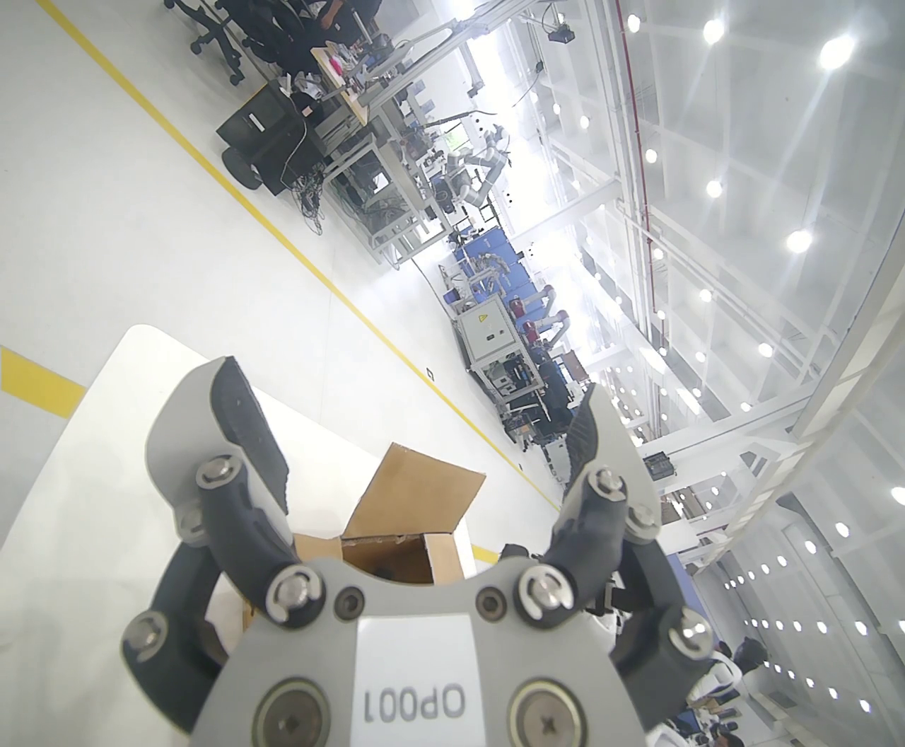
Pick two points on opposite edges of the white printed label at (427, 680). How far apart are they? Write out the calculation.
True span ≈ 1.9 cm
Edges: (354, 680), (479, 680)
Span in pixels = 479 − 354 = 125 px
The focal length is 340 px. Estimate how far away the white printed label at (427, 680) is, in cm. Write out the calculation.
Distance = focal length × true span ÷ span in pixels = 340 × 1.9 ÷ 125 = 5.2 cm
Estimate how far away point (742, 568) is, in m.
6.345
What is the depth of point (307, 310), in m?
1.991
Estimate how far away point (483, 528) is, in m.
2.937
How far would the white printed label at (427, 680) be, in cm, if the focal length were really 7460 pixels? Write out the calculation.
Distance = focal length × true span ÷ span in pixels = 7460 × 1.9 ÷ 125 = 113.4 cm
